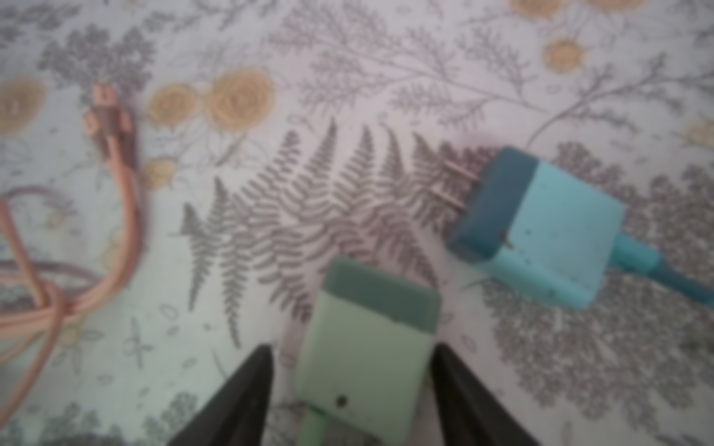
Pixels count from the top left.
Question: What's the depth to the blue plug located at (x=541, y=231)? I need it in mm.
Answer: Close to 84 mm.

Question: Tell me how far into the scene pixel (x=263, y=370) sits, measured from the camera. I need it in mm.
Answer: 86 mm from the camera.

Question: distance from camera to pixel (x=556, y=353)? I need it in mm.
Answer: 98 mm from the camera.

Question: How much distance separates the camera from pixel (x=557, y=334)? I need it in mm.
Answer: 100 mm or so.

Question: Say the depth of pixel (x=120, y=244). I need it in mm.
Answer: I'd say 126 mm.

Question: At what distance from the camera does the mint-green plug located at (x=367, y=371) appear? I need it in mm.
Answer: It's 79 mm away.

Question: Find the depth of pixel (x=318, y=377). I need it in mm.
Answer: About 80 mm.

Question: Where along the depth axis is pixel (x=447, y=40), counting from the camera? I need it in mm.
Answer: Its depth is about 140 mm.

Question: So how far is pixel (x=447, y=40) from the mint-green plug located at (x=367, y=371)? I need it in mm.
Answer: Roughly 159 mm in a straight line.

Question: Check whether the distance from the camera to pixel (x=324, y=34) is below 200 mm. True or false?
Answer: true

